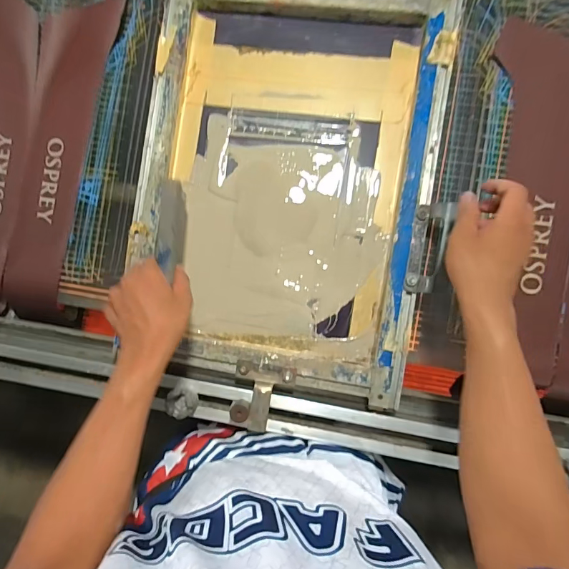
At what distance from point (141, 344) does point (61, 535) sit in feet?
0.577

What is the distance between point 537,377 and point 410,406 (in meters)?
0.175

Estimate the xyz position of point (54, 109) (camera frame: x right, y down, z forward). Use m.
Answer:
(-0.352, -0.265, 0.591)

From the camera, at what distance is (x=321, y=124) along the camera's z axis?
576 mm

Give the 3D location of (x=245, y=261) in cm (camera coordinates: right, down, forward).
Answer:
(-5.8, -3.1, 56.4)

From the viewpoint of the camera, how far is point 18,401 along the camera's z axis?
1.331 m

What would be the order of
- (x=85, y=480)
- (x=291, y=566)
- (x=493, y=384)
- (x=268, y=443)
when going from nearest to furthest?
1. (x=291, y=566)
2. (x=85, y=480)
3. (x=493, y=384)
4. (x=268, y=443)

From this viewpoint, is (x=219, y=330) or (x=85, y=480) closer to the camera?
(x=85, y=480)

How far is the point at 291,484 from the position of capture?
38.2 centimetres

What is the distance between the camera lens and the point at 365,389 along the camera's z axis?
52.9 cm

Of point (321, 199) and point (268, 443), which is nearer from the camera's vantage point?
point (268, 443)

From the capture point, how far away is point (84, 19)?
0.599m

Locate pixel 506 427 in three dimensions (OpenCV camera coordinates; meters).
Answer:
(0.191, 0.125, 0.357)

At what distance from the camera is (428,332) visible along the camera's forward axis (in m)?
0.552

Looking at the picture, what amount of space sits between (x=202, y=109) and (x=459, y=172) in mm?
371

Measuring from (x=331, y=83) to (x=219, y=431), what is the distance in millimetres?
515

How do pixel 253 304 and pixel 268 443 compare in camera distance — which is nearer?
pixel 268 443

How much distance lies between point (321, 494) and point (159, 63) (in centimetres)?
59.2

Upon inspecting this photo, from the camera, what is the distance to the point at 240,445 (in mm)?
495

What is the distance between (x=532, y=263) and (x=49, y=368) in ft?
2.289

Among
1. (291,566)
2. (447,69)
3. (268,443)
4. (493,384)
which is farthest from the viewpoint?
(447,69)

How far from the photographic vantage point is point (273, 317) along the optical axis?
1.847ft

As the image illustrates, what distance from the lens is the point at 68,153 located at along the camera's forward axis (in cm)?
59.7
